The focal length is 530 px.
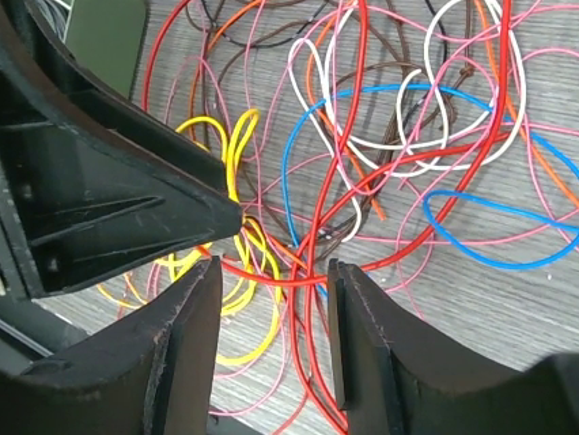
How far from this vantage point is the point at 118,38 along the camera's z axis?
1.073ft

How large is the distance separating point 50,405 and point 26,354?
407 mm

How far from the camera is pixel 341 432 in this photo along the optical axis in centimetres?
27.3

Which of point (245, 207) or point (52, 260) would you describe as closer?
point (52, 260)

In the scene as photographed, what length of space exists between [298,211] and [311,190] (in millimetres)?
14

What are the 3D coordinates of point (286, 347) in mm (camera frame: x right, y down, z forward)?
(-2, 71, 293)

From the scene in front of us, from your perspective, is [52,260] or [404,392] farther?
[52,260]

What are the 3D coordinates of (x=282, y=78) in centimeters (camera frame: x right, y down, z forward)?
(-0.4, -7.7, 29.4)

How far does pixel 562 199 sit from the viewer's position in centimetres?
23.1

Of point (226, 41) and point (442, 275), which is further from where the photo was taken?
point (226, 41)

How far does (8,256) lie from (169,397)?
0.117 meters

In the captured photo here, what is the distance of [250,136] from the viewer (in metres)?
0.304

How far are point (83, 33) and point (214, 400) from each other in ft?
0.746

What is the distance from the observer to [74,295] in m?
0.371

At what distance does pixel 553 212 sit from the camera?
23.3 cm

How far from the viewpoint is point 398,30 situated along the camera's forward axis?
26.6cm

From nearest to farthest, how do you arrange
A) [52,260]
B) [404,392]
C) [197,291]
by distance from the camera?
1. [404,392]
2. [197,291]
3. [52,260]

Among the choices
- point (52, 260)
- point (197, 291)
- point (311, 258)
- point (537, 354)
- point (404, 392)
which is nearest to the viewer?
point (404, 392)

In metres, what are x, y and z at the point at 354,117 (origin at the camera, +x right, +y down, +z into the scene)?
(0.031, -0.048, 0.258)

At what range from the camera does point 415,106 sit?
0.257 meters

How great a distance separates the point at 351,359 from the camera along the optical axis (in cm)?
11.0

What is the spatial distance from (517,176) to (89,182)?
7.13 inches

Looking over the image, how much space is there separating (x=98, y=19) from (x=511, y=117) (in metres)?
0.236
